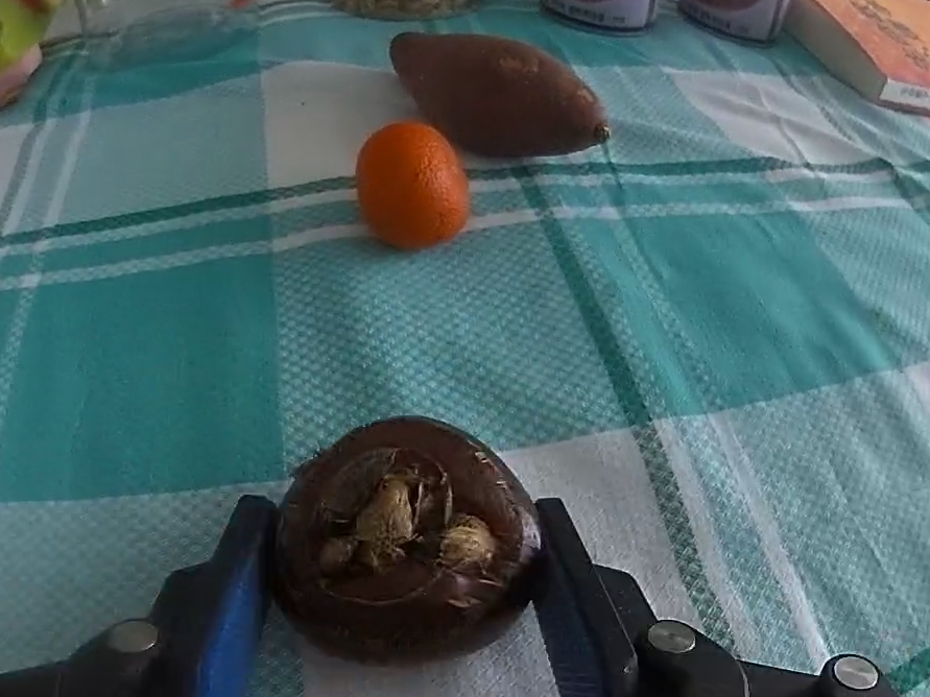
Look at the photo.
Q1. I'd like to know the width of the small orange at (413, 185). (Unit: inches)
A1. ~1.1 in.

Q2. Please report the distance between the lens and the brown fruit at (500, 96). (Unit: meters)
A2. ~0.182 m.

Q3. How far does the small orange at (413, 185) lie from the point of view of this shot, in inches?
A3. ~6.3 in.

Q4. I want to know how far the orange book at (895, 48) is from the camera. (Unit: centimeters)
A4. ~25.6 cm.

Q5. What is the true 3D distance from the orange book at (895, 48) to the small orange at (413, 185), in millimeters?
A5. ~323 mm.

